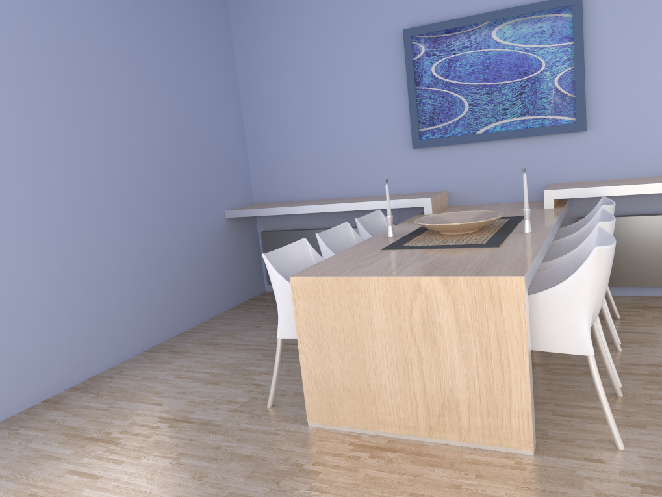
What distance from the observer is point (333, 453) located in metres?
2.42

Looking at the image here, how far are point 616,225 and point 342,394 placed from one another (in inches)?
100

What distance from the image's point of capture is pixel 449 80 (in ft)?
14.2

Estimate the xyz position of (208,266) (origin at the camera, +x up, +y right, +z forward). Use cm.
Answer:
(-14, -101, 474)

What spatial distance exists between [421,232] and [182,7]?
274 cm

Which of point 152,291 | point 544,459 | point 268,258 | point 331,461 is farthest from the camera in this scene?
point 152,291

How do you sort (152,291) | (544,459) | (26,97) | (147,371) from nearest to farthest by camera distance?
(544,459) → (26,97) → (147,371) → (152,291)

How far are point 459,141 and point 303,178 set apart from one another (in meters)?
1.43

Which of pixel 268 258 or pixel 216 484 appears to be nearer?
pixel 216 484

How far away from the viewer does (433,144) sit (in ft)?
14.6

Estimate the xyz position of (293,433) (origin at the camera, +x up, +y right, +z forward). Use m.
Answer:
(-0.85, -0.17, 2.63)

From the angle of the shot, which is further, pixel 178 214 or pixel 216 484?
pixel 178 214

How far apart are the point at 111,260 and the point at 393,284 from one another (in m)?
2.27

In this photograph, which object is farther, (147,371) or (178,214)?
(178,214)

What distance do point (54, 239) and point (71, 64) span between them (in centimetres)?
110

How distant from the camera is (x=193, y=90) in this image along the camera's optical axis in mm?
4627

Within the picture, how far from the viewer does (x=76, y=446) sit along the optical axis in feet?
9.00

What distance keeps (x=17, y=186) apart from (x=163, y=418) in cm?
155

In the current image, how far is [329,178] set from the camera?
16.3 ft

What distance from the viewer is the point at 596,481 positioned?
6.69 ft

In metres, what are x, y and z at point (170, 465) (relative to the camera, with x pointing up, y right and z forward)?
(-0.93, -0.69, 2.47)

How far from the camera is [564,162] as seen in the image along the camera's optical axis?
415 centimetres

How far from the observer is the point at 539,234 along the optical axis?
2930mm
